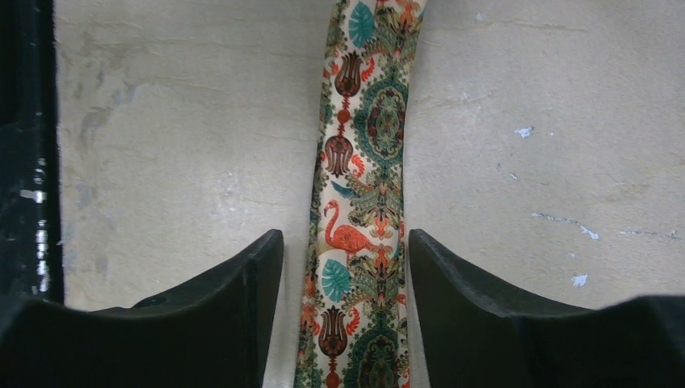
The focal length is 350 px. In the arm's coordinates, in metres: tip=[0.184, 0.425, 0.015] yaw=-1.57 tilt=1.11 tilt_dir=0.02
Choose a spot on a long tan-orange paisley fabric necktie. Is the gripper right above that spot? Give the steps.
Long tan-orange paisley fabric necktie: pixel (353, 355)
Going straight down, the gripper lands at: (345, 235)
Offset right in the image ≈ 0.003 m
Offset up in the image ≈ -0.048 m
Image right, in the arm's axes = (cos(yaw), sin(yaw)) = (cos(-1.57), sin(-1.57)) = (0.001, -1.000)
Image up, in the arm's axes = (-sin(yaw), cos(yaw)) = (1.000, 0.001)
Move = offset right · image right + offset up · image up = 0.003 · (0.001, -1.000) + (-0.048) · (1.000, 0.001) = (-0.048, -0.003) m
Goal = tip + move = (0.184, 0.425) + (-0.048, -0.003) = (0.136, 0.422) m
Length of the move = √((-0.048)² + (-0.003)²) = 0.048 m
Lined up (within 0.02 m)? 0.048 ≥ 0.02, so no
